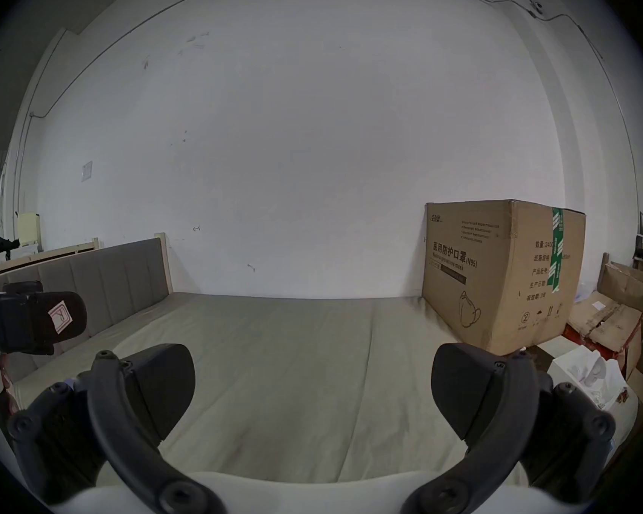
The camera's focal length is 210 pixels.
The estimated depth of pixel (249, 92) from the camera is 903 millimetres.
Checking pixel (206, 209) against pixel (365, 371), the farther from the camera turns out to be pixel (206, 209).
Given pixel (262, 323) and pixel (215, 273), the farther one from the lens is pixel (215, 273).
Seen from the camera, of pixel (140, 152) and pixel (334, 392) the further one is pixel (140, 152).
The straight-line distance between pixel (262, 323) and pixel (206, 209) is 692 millimetres.
